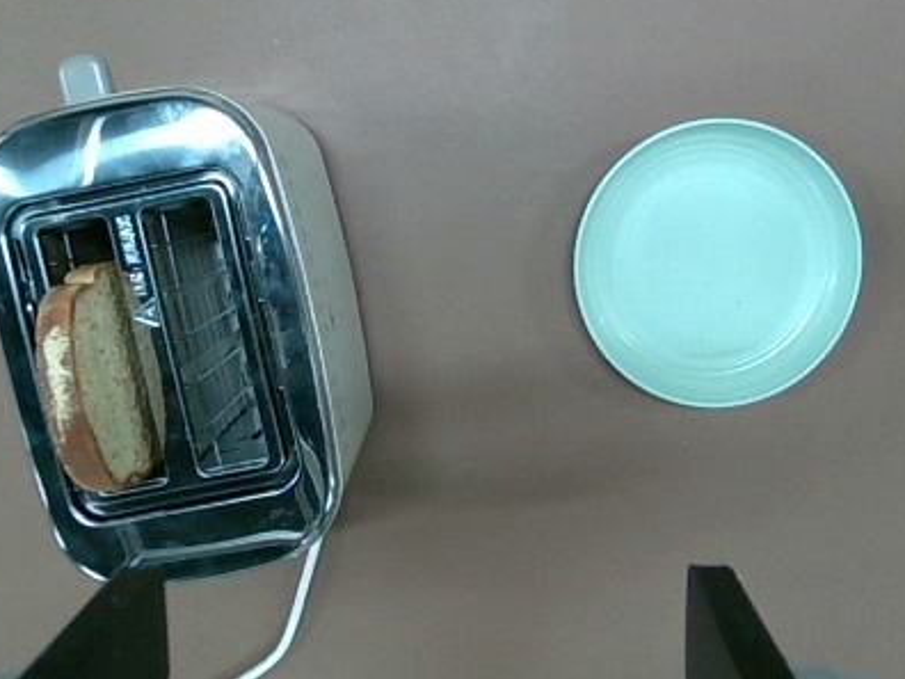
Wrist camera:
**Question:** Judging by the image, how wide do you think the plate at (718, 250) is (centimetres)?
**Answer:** Approx. 19.7 centimetres

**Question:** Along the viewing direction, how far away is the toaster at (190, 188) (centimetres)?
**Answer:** Approx. 42.9 centimetres

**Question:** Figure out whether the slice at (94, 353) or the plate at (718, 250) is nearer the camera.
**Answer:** The slice

